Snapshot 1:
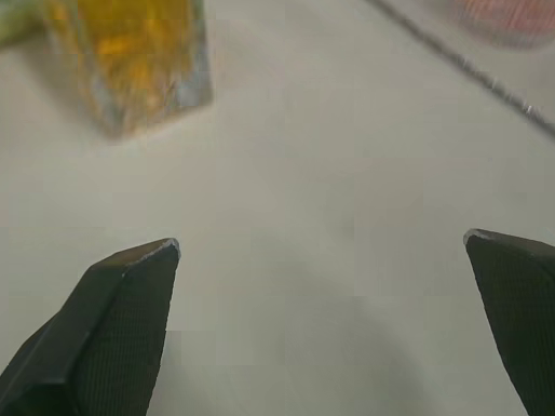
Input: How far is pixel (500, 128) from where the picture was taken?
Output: 216 mm
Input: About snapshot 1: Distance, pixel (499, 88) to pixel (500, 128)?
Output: 36 mm
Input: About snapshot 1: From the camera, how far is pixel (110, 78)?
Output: 182 mm
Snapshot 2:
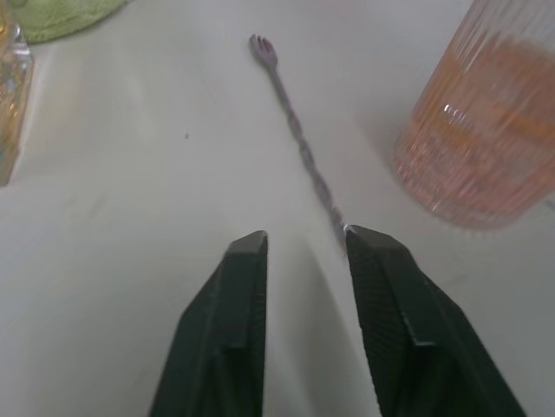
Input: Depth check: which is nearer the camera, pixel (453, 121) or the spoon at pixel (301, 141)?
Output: Pixel (453, 121)
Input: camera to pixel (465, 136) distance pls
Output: 131 mm
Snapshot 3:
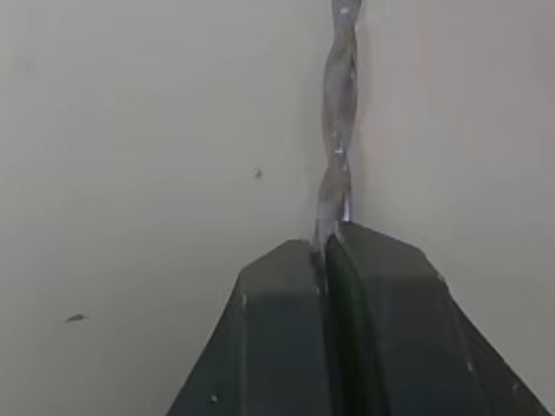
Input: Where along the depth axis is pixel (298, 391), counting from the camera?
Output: 67 mm
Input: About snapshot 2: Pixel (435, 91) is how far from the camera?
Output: 141 mm
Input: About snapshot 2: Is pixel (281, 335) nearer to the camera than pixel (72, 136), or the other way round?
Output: Pixel (281, 335)
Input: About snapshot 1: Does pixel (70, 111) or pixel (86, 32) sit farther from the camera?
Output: Pixel (70, 111)
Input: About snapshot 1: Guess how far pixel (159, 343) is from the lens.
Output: 86 mm
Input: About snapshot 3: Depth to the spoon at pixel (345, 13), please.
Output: 118 mm
